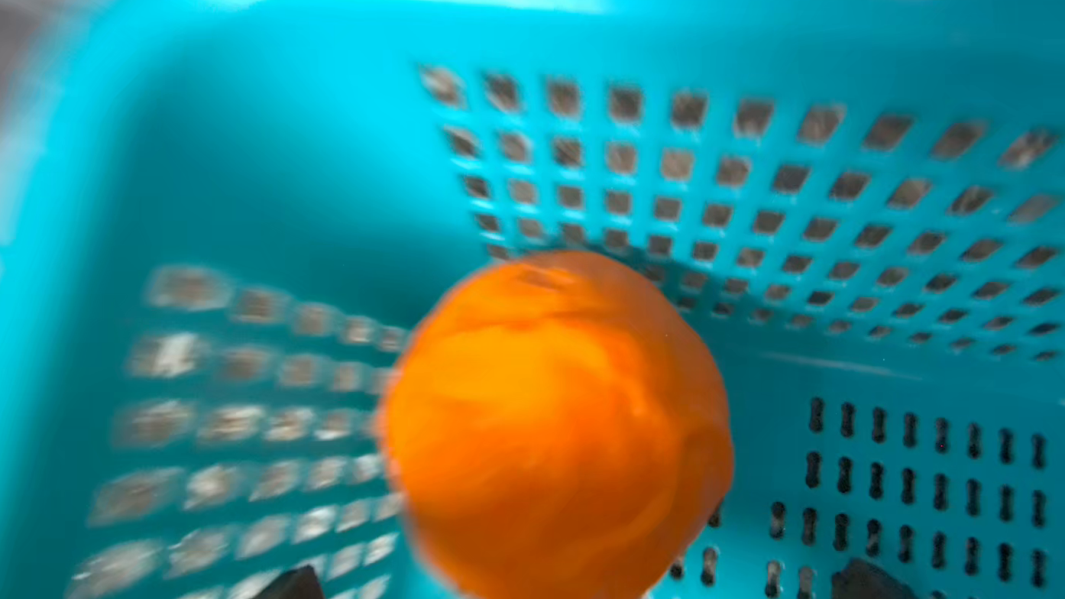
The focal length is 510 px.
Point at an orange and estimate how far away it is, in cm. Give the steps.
Position in the image: (555, 423)
Edges: (421, 325), (685, 547)
Span in pixels = sqrt((685 - 421)^2 + (547 - 325)^2) = 345 px
True span: about 6.5 cm
Depth = focal length * true span / span in pixels = 510 * 6.5 / 345 = 9.6 cm
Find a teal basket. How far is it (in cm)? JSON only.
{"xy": [1008, 267], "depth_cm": 10.7}
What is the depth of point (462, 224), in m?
0.126
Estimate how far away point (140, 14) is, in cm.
7.5
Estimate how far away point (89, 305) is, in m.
0.074
